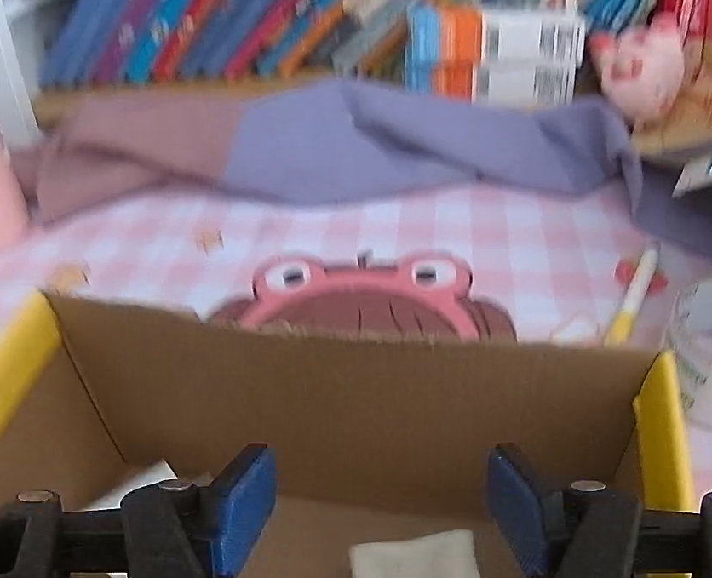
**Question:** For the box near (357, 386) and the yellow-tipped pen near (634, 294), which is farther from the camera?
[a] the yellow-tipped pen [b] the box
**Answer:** [a]

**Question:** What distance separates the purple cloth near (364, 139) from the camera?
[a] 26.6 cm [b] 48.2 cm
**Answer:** [b]

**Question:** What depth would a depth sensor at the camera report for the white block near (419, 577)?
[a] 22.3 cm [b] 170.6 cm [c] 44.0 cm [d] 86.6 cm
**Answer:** [a]

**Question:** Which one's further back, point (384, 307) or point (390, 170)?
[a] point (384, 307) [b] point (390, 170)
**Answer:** [b]

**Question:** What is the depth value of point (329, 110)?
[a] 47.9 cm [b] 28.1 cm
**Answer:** [a]

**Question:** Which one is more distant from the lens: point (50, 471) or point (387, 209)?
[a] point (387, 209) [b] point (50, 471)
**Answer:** [a]

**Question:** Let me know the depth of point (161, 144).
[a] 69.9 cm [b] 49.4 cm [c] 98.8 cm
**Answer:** [b]

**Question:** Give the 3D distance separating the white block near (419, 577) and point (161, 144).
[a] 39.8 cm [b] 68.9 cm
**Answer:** [a]

